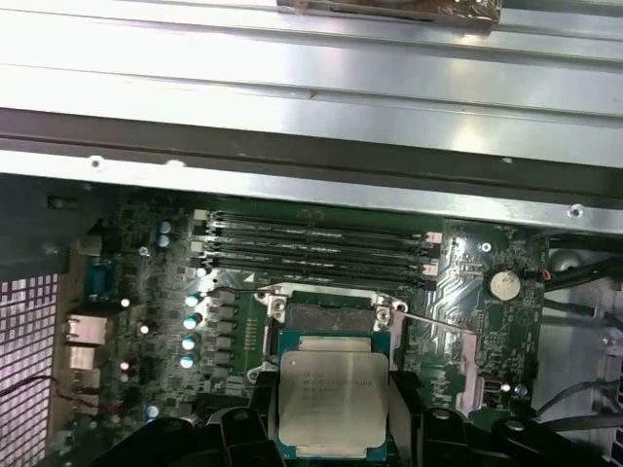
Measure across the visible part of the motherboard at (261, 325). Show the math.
Physical span ≈ 29.9 cm
Edges: (83, 314), (537, 343)
Span in pixels = sqrt((537 - 83)^2 + (343 - 314)^2) = 455 px
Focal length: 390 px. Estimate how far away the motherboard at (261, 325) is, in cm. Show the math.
Distance from the camera = focal length * physical span / span in pixels = 390 * 29.9 / 455 = 25.6 cm
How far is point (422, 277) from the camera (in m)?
0.247
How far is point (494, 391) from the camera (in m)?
0.251
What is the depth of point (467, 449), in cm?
9.6
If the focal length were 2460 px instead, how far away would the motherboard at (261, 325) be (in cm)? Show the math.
Distance from the camera = focal length * physical span / span in pixels = 2460 * 29.9 / 455 = 161.7 cm
